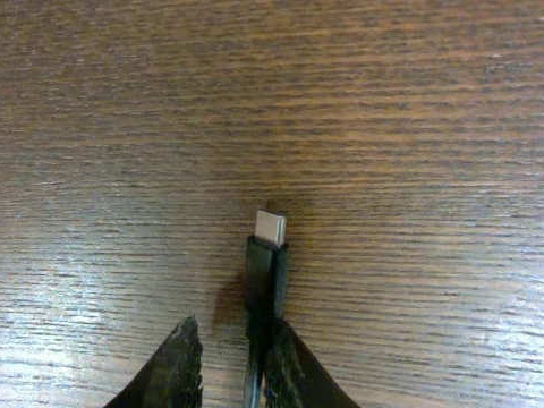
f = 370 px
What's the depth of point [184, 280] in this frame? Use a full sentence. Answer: Looking through the camera, point [184, 280] is about 10.0 centimeters away.
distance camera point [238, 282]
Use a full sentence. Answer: Seen from the camera, point [238, 282] lies at a depth of 9.7 centimeters.
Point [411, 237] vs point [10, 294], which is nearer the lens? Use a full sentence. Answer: From the camera's viewpoint, the closer of point [411, 237] and point [10, 294] is point [411, 237].
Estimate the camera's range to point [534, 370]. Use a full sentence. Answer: Measured from the camera, point [534, 370] is 9.1 centimeters away.
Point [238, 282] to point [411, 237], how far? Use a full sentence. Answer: In the real scene, point [238, 282] and point [411, 237] are separated by 4.4 centimeters, point to point.
